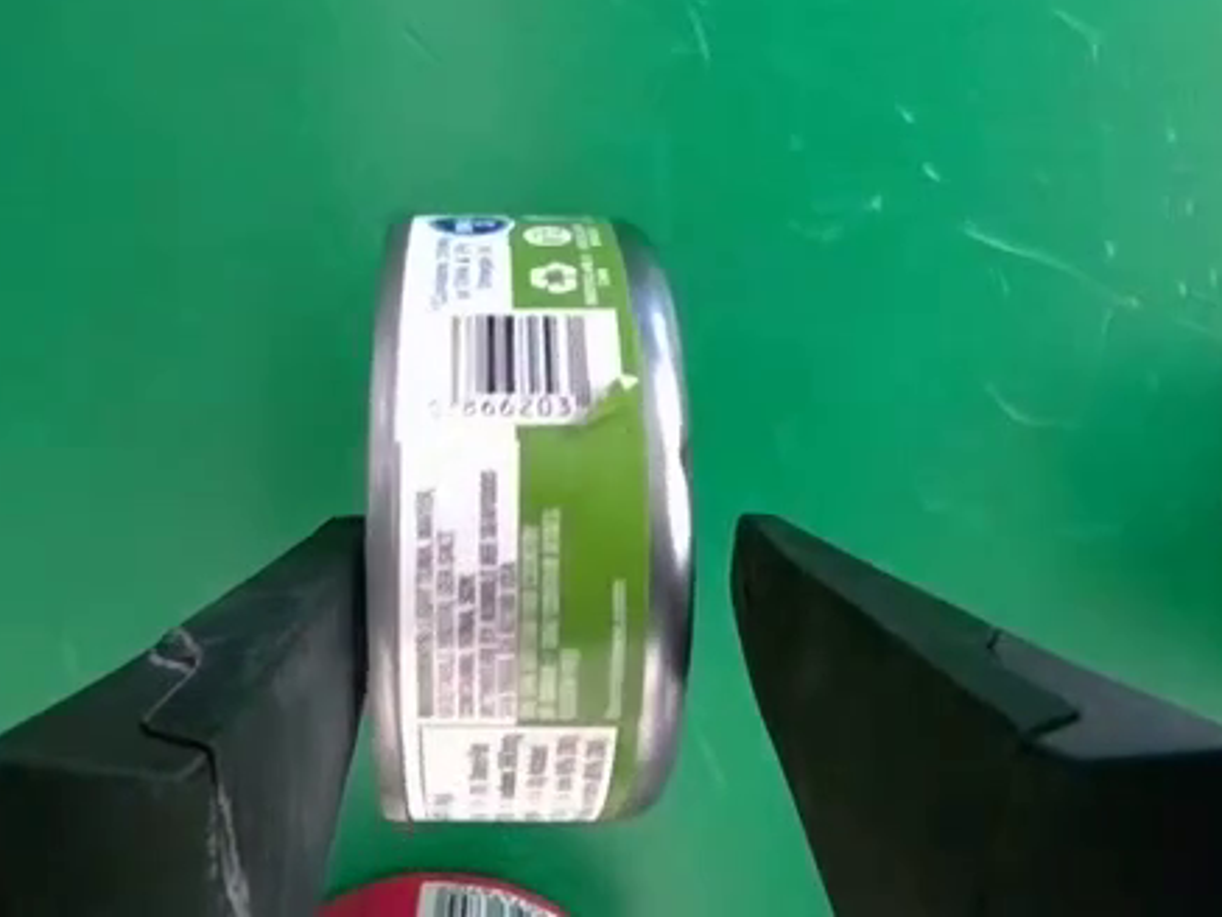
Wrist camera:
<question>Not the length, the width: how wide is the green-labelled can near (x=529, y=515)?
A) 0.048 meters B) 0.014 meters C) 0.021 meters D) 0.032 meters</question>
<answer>D) 0.032 meters</answer>
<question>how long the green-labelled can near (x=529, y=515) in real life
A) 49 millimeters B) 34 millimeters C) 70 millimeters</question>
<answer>C) 70 millimeters</answer>
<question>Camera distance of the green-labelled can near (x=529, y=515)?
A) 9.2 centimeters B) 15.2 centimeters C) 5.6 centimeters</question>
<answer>A) 9.2 centimeters</answer>
